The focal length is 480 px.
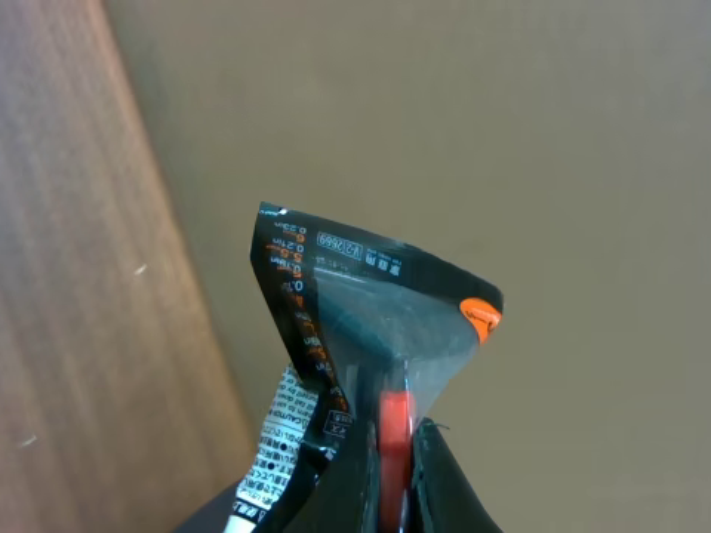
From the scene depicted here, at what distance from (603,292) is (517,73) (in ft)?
0.328

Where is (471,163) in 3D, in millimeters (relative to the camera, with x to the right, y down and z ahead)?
(53, -47, 215)

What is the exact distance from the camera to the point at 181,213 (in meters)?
0.302

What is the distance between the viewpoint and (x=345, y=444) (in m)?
0.080

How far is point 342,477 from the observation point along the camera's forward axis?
0.226ft

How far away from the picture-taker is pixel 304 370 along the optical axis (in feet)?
0.348

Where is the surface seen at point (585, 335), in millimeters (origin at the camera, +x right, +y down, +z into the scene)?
(99, 30, 197)

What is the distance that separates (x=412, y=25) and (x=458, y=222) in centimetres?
9.4

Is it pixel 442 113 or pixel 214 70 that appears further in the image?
pixel 214 70

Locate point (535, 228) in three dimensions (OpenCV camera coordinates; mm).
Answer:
(79, -16, 204)

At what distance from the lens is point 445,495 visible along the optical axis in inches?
2.46

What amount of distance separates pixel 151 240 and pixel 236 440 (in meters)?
0.122

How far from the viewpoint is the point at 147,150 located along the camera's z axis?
0.298m

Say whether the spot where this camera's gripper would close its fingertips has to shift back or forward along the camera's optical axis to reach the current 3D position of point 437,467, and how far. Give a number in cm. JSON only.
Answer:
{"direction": "back", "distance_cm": 2.4}

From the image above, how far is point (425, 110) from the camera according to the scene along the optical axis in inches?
8.79

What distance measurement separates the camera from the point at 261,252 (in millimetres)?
99

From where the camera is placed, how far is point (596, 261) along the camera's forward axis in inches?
7.56

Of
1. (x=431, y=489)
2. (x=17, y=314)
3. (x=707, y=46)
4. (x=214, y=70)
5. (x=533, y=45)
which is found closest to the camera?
(x=431, y=489)

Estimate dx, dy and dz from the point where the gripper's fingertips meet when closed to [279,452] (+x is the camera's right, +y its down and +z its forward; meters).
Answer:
(-0.024, 0.006, 0.011)

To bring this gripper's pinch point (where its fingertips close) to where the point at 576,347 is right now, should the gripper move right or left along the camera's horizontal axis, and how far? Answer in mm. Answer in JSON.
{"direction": "right", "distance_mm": 88}

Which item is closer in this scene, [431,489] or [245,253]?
[431,489]

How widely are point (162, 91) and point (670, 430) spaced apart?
32.9cm

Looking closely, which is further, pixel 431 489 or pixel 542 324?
pixel 542 324

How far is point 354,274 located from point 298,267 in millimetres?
11

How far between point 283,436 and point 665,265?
0.160 meters

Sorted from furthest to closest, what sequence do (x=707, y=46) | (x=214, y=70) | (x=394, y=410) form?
(x=214, y=70)
(x=707, y=46)
(x=394, y=410)

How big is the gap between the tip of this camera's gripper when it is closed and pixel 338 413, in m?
0.015
